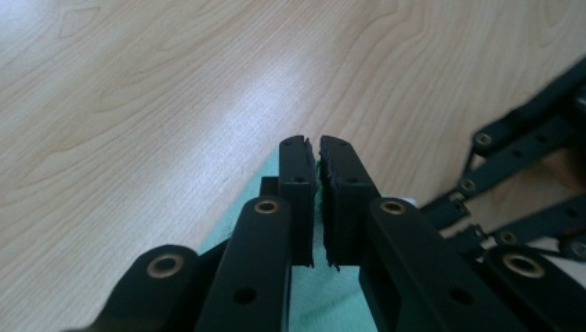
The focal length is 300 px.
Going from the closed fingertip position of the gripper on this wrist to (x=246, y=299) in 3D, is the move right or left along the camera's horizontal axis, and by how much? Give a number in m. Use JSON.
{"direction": "left", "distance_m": 0.018}

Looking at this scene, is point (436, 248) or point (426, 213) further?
point (426, 213)

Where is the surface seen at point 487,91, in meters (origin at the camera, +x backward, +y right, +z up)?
(-0.222, 0.145, 0.055)

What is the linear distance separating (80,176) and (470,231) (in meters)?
0.195

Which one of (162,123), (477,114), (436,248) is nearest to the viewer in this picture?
(436,248)

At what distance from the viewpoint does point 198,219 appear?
6.29 inches

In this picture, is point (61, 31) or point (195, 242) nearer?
point (195, 242)

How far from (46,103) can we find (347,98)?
0.582ft

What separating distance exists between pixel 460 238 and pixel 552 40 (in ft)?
0.753

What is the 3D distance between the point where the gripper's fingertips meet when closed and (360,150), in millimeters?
85

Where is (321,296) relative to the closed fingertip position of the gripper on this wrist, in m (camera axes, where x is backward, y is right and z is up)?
(-0.033, 0.004, -0.061)

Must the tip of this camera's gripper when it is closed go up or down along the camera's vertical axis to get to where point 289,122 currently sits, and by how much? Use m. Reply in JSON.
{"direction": "up", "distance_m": 0.029}

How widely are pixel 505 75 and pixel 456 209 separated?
0.151 metres

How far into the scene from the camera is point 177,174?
165 mm

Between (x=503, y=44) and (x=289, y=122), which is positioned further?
(x=503, y=44)

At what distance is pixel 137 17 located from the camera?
192 mm

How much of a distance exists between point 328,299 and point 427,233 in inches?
3.71

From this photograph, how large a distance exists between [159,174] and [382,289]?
13.3cm

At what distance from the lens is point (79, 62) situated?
0.580 ft

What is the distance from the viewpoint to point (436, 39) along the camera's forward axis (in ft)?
0.759

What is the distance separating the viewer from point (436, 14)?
0.239m

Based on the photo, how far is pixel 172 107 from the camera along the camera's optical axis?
177 millimetres

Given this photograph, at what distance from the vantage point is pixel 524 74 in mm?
233

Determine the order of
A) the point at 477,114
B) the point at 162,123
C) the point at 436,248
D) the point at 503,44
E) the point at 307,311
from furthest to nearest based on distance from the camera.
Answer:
the point at 503,44 > the point at 477,114 > the point at 162,123 > the point at 307,311 > the point at 436,248

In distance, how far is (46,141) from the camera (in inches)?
6.29

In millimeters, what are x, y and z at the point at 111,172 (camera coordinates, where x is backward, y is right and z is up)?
(-160, -98, -3)

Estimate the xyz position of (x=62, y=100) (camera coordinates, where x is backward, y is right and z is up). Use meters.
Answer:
(-0.168, -0.130, 0.037)
